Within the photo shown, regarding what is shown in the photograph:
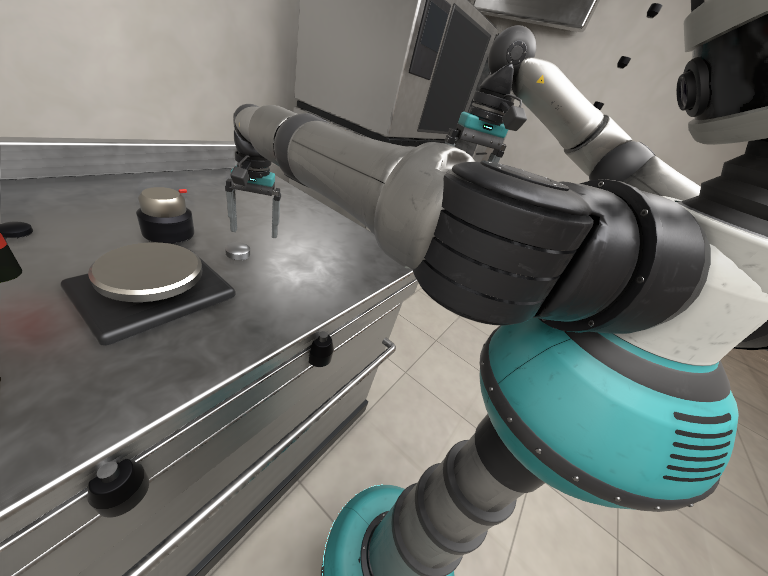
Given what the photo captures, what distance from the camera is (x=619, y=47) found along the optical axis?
293.1 cm

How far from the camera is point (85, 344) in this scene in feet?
1.600

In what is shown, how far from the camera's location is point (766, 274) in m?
0.190

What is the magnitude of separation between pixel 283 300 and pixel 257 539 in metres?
0.932

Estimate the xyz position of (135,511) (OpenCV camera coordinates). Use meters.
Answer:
(-0.425, 0.382, 0.498)

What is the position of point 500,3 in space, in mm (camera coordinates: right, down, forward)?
(1267, -3095, 3165)

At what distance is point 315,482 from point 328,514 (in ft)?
0.407

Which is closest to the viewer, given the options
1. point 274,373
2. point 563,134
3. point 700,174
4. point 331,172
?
point 331,172

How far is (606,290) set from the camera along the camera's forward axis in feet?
0.618

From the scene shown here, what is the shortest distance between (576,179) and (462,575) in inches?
155.82

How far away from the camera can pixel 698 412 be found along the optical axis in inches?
8.80

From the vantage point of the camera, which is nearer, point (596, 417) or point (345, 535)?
point (596, 417)

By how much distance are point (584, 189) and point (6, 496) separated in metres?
0.649

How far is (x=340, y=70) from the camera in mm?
2123

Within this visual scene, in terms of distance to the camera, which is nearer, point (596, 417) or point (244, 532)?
point (596, 417)

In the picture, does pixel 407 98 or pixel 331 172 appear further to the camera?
pixel 407 98

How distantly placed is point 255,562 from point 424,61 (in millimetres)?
2710

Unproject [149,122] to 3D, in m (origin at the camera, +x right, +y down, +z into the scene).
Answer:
(-1.717, -1.212, 2.130)

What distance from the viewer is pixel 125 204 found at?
838 mm

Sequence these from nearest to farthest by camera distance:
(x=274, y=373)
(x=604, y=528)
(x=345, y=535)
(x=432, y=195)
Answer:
(x=432, y=195) → (x=274, y=373) → (x=345, y=535) → (x=604, y=528)

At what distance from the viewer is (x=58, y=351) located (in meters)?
0.468

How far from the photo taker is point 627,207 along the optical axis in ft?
0.628

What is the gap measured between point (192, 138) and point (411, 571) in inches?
119.20
